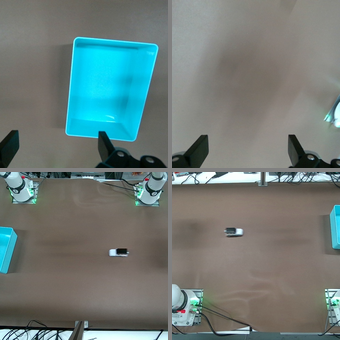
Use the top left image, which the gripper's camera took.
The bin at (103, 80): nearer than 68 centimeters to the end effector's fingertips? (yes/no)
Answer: Yes.
